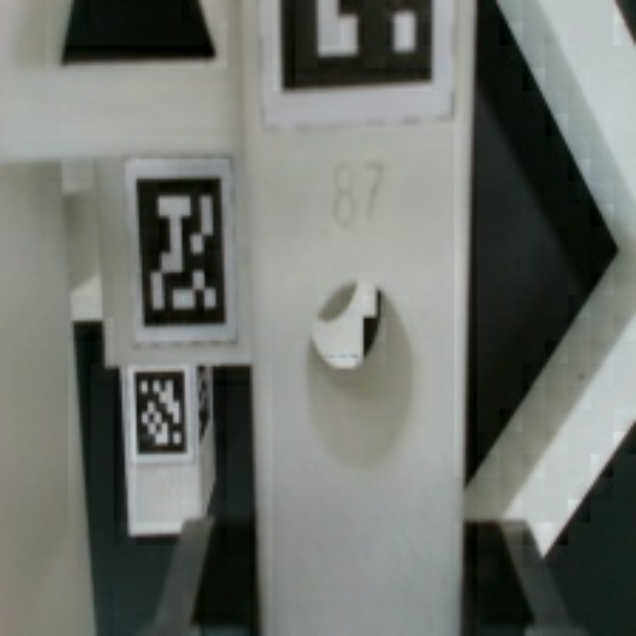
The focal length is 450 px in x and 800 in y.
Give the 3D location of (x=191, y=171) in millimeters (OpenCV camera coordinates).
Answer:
(-30, -18, 103)

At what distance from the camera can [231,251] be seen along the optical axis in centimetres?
10.6

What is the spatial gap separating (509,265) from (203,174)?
15.4 cm

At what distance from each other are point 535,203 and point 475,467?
0.075 meters

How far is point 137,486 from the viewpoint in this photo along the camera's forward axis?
18.7cm

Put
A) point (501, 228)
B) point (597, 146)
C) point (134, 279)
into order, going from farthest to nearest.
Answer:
point (501, 228), point (597, 146), point (134, 279)

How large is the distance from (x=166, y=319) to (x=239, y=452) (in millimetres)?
117

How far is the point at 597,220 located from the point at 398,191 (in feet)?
0.601

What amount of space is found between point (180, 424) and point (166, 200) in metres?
0.093

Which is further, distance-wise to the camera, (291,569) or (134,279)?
(134,279)

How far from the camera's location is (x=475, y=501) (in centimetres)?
21.0

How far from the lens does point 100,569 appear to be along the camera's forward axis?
0.226 metres

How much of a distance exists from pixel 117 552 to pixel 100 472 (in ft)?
0.081

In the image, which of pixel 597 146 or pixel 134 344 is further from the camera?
pixel 597 146

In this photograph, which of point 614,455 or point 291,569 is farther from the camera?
point 614,455

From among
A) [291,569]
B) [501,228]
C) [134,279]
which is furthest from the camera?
[501,228]

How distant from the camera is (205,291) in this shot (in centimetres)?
10.7

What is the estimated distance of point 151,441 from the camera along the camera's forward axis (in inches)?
7.30

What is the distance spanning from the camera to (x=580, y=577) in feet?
0.737

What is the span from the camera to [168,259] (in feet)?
0.347

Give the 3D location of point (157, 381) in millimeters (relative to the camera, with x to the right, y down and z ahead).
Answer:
(-67, 16, 183)

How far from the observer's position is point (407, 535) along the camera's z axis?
69 millimetres

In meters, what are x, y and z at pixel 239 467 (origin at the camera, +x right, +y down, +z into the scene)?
(-0.041, 0.042, 0.220)
